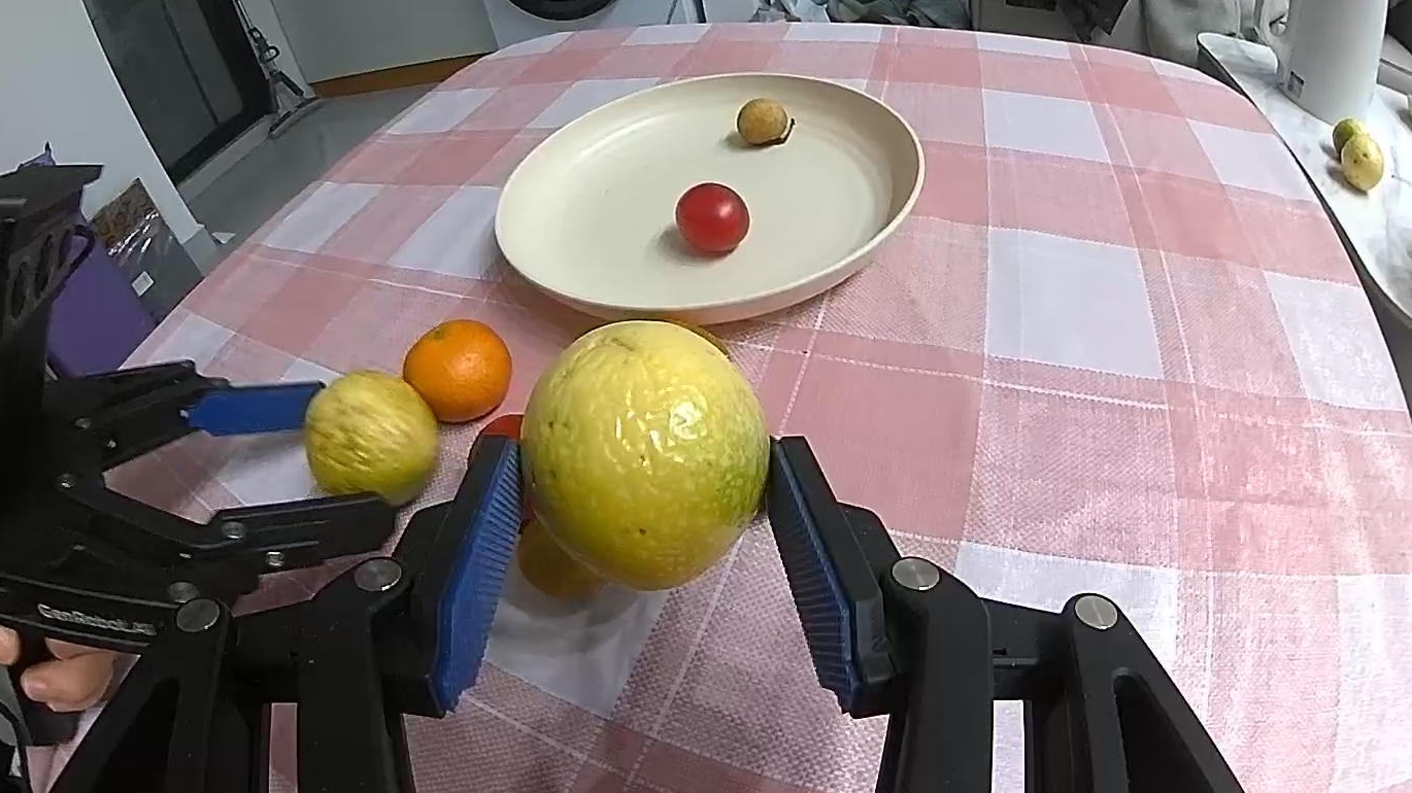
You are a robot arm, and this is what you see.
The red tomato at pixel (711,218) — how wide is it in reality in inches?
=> 1.2
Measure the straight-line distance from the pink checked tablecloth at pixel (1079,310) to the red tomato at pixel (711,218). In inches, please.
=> 6.0
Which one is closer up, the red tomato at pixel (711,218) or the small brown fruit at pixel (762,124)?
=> red tomato
